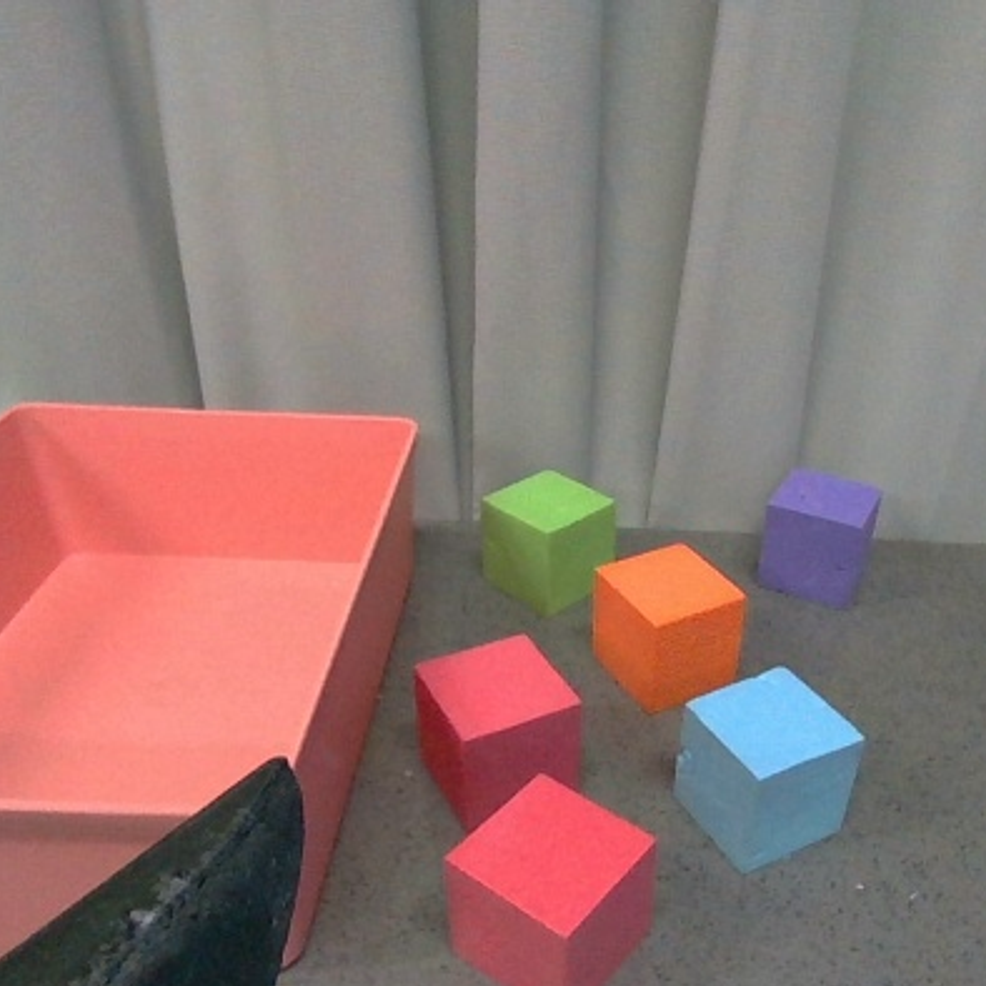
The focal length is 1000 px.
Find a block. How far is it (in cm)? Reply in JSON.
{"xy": [551, 882], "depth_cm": 37.2}
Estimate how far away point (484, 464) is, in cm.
68.8
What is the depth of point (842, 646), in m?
0.614
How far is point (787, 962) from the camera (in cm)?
41.8
